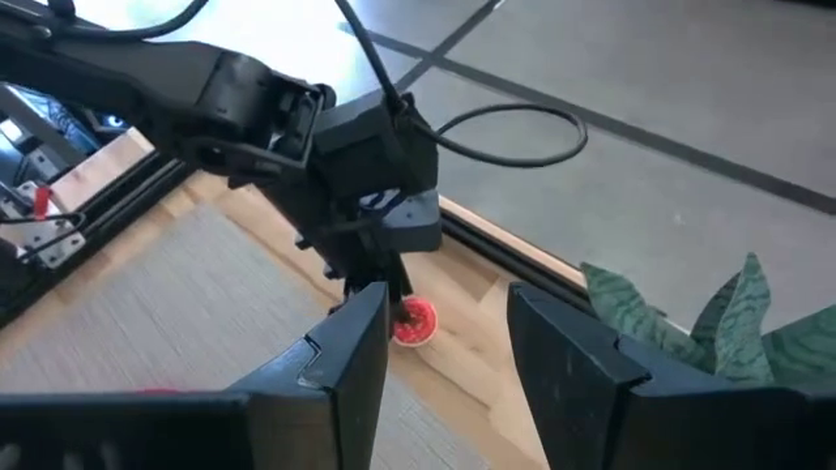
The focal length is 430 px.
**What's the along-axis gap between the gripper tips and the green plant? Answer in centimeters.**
Roughly 10.0 cm ahead of the tips.

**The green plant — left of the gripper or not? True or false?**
false

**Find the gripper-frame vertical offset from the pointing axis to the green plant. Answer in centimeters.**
Estimate: 9.0 cm down.

